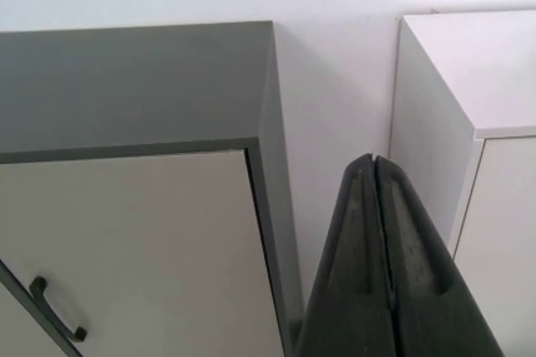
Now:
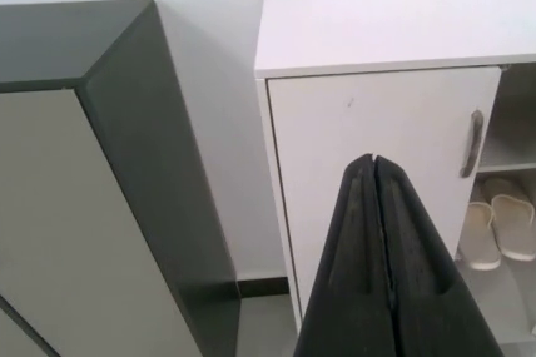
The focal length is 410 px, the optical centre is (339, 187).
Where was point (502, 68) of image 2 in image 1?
out of view
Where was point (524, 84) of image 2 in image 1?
out of view
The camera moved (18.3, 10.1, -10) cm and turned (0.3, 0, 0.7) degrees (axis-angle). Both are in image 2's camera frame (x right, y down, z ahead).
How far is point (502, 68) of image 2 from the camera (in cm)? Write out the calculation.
Match in image 1: out of view, so can't triangulate
Estimated depth ≈ 40.6 cm
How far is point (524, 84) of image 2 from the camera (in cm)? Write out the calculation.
Match in image 1: out of view, so can't triangulate
Estimated depth ≈ 69.3 cm
